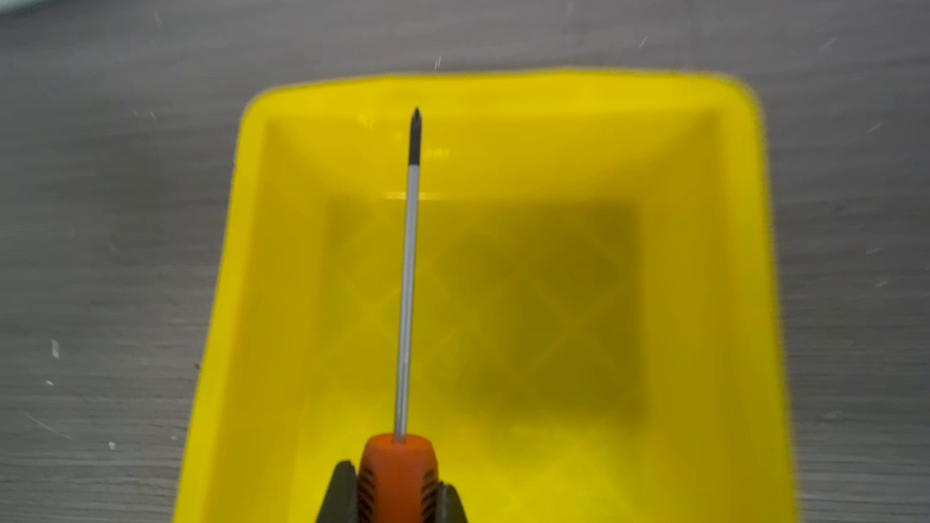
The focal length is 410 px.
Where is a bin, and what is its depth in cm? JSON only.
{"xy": [740, 346], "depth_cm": 11.5}
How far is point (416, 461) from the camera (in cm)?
7.5
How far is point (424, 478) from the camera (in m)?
0.075
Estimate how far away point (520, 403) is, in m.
0.184
